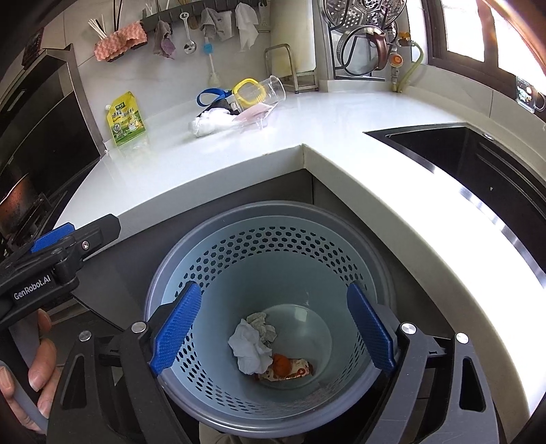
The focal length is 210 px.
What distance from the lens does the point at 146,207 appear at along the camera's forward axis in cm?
21.9

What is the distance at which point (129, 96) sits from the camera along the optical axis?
0.482 m

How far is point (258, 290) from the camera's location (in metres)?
0.382

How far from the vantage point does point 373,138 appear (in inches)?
9.36

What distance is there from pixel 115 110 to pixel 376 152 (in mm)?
802

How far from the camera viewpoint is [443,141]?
0.296 meters

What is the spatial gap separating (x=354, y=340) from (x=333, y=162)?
0.223 meters

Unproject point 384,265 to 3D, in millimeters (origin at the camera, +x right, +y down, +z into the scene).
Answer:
(108, 32, 184)

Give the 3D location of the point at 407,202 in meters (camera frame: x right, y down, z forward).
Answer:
(0.111, -0.026, 0.148)

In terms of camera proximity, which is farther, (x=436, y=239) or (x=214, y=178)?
(x=214, y=178)

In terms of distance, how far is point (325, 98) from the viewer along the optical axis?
0.442 metres

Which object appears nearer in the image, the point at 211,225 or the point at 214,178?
the point at 214,178

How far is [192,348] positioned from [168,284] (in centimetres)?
9.9

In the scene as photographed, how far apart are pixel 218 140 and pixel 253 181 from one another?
0.369ft

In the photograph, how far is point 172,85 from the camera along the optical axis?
534 mm

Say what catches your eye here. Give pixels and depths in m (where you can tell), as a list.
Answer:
- crumpled white tissue (250, 348): 0.335 m
- clear cup (269, 91)
- black sink (478, 164)
- snack wrapper (297, 370): 0.326 m
- white plastic bag (210, 124): 0.314 m
- orange peel (281, 363): 0.328 m

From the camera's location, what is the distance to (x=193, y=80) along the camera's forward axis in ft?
1.812

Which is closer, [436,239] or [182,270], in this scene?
[436,239]
